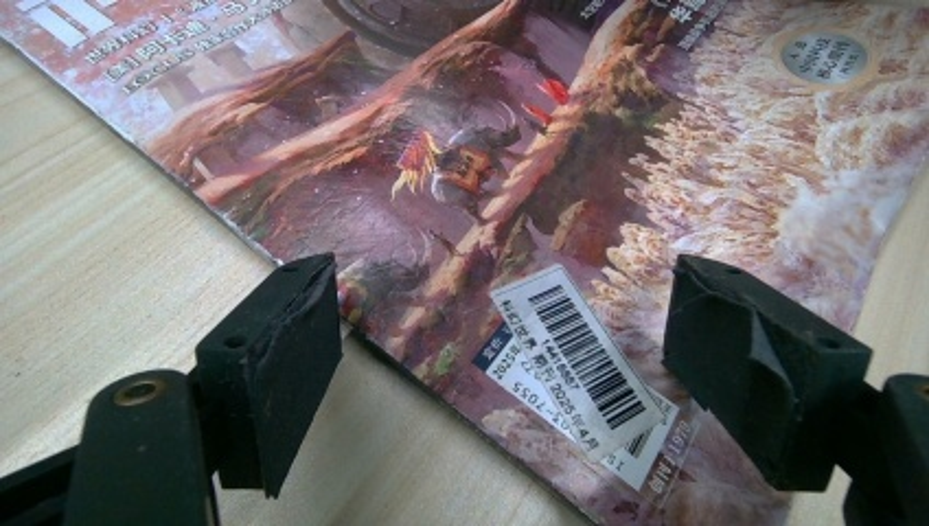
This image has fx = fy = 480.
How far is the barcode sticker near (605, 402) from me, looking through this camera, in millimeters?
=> 98 mm
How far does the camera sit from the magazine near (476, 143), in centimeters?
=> 12.9 cm
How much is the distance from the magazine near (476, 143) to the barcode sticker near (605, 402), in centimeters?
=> 7.3 cm
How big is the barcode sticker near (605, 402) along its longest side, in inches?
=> 1.6 in
